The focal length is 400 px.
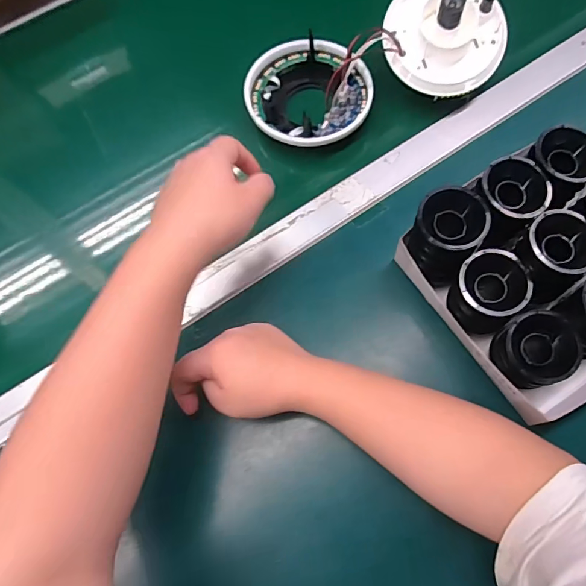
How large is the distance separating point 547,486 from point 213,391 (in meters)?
0.252

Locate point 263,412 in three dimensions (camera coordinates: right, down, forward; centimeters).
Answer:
(-2.2, 9.7, 31.8)

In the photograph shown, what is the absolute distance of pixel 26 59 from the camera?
0.624 meters

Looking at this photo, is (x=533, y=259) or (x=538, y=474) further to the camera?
(x=533, y=259)

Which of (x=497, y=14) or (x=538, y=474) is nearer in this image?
(x=538, y=474)

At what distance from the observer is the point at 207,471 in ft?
1.236

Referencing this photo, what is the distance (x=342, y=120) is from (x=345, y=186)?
0.075 m

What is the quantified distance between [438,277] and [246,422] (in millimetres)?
222

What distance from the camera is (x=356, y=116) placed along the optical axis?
1.504 ft

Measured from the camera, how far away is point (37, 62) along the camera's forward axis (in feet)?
2.073

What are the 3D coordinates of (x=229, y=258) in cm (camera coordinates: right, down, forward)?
(-6.0, -3.0, 42.6)

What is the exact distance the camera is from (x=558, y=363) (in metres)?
0.289

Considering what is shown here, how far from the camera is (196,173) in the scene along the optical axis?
1.039 feet

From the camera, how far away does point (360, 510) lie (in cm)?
32.6

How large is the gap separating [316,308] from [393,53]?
0.281m

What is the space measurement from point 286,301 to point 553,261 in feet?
0.805

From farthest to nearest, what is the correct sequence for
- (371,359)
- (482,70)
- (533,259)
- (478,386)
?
(482,70)
(371,359)
(478,386)
(533,259)

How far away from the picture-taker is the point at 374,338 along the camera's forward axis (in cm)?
40.5

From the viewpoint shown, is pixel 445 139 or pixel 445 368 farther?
pixel 445 139

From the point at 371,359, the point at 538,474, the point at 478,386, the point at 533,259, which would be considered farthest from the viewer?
the point at 371,359

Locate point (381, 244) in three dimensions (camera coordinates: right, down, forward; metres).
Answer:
(0.092, -0.046, 0.412)

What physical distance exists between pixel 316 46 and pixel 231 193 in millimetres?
270

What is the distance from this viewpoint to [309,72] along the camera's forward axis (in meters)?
0.499
